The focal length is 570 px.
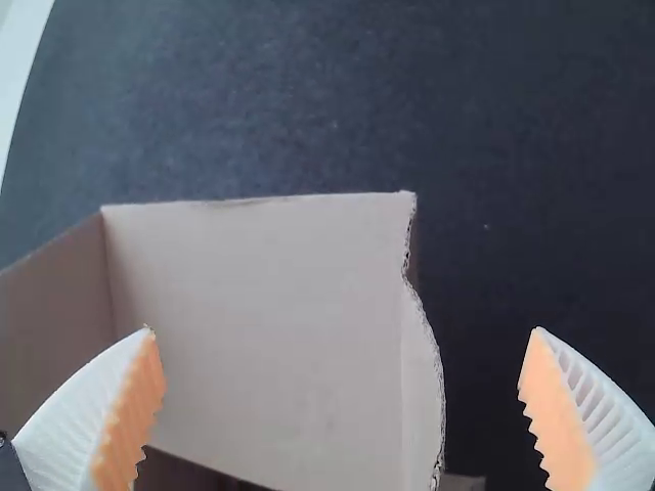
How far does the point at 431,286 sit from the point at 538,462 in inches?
4.55

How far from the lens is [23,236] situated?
1.743ft

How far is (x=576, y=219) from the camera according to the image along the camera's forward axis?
271 millimetres

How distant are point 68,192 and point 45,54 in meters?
0.26

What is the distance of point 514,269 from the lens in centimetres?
28.4

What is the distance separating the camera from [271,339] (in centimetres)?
21.2

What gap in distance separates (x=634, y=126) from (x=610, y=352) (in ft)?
0.40

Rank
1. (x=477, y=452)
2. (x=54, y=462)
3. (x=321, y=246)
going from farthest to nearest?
(x=477, y=452)
(x=321, y=246)
(x=54, y=462)

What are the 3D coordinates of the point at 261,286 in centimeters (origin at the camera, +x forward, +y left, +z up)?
(21.1, 2.8, -1.1)

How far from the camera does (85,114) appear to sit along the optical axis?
506 mm

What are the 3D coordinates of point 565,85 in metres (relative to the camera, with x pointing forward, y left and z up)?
(0.284, -0.132, 0.099)

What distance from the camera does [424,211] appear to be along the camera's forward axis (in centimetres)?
31.4

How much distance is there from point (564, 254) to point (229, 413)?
183 millimetres

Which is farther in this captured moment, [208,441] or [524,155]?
[524,155]

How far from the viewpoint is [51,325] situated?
22.7 centimetres

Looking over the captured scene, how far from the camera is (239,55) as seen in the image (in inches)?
16.09

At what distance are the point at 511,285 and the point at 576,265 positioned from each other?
1.49 inches

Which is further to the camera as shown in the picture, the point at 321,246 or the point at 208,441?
the point at 208,441

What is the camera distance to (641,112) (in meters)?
0.26

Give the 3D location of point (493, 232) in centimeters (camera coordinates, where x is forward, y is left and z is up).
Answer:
(29.3, -8.5, 1.4)

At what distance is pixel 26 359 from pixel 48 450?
152 millimetres

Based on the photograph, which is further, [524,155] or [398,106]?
[398,106]

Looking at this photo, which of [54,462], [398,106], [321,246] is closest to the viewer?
[54,462]
